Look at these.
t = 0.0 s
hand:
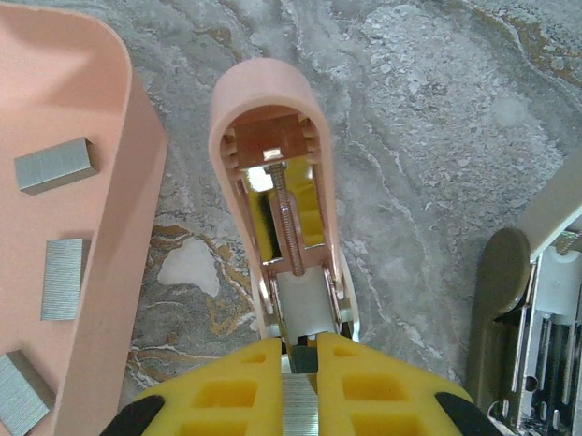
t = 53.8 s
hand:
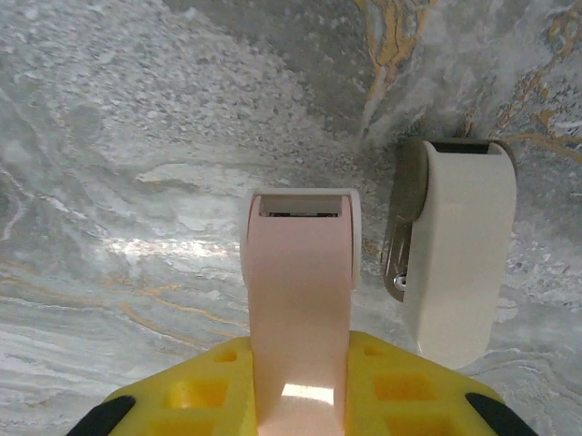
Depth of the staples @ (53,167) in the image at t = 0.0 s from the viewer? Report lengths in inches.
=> 5.0 inches
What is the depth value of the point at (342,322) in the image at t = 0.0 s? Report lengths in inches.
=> 4.1 inches
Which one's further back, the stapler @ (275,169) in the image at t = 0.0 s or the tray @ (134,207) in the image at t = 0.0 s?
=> the tray
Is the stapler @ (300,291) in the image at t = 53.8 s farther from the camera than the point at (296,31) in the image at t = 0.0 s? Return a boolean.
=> false
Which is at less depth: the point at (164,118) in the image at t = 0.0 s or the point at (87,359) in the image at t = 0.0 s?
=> the point at (87,359) in the image at t = 0.0 s
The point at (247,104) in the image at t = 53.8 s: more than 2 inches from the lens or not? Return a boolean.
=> true
